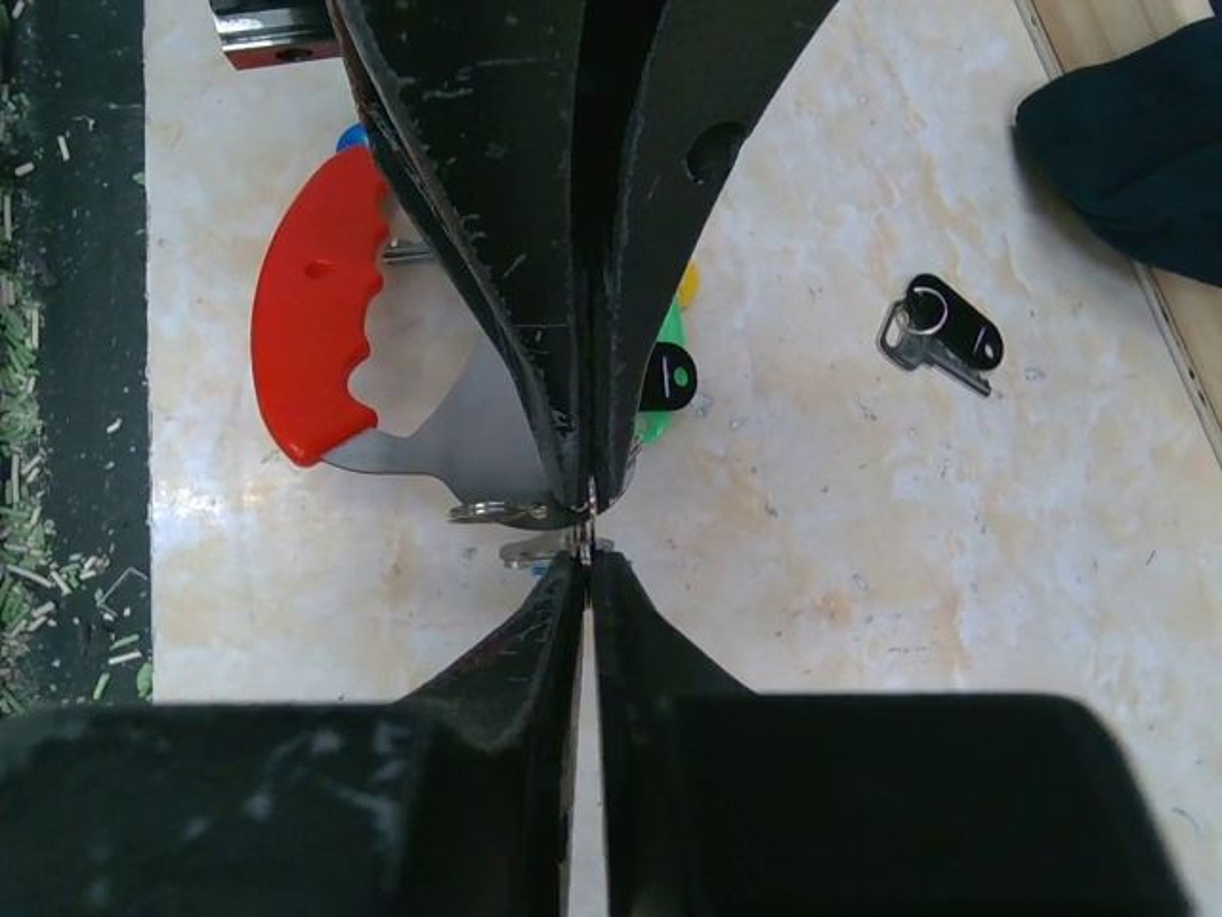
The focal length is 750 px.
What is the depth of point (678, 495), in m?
0.246
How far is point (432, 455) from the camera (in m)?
0.167
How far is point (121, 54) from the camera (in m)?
0.224
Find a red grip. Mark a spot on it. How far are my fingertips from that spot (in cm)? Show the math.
Where the fingertips would meet: at (592, 566), depth ≈ 14.9 cm
Red grip: at (319, 277), depth ≈ 18.1 cm
Forward = object depth − fingertip depth = 18.1 − 14.9 = 3.2 cm
Right of the fingertips ≈ -6.7 cm
Down from the fingertips ≈ -6.5 cm
Distance = √(forward² + right² + down²) = √(3.2² + (-6.7)² + (-6.5)²) = 9.9 cm
